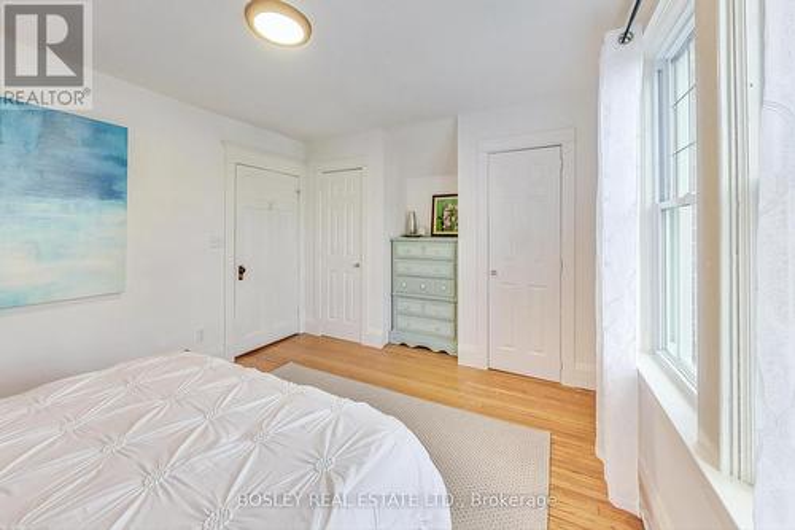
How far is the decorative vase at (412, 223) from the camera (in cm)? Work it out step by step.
Opposite edges: (411, 210), (411, 236)
Physical span ≈ 31.5 cm
Span in pixels = 236 − 210 = 26 px
Focal length ≈ 330 px
Depth = focal length × physical span / span in pixels = 330 × 31.5 / 26 = 399.8 cm
